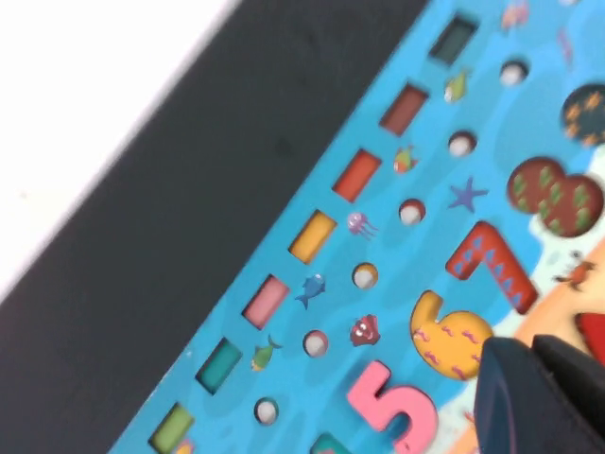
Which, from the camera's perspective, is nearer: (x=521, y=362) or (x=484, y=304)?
(x=521, y=362)

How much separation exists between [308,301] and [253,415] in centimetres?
5.6

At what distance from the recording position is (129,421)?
285 mm

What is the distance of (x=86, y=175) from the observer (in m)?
0.338

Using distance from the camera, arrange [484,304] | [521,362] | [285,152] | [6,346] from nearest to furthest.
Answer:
[521,362]
[484,304]
[285,152]
[6,346]

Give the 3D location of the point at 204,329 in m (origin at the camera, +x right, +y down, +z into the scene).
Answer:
(-0.048, 0.046, 0.273)

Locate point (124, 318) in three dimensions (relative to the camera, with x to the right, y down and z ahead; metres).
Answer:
(-0.097, 0.046, 0.309)

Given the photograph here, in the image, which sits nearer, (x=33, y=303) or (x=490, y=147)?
(x=490, y=147)

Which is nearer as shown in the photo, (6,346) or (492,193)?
(492,193)

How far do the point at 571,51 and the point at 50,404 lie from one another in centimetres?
31.4

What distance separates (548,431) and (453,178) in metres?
0.176

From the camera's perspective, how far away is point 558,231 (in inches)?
8.95

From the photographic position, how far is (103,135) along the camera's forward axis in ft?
1.111

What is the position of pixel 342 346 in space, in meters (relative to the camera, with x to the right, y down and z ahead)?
(0.016, 0.049, 0.246)

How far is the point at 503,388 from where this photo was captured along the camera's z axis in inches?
3.85

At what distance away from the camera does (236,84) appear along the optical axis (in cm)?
31.1

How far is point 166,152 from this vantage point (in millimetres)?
318

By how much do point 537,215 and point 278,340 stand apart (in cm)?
12.1

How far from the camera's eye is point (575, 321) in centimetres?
21.8

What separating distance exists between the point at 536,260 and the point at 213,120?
178 millimetres

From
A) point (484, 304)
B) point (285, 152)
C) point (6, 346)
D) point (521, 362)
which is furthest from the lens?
point (6, 346)

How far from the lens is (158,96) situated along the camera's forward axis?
328 millimetres

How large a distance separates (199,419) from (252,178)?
0.385 feet
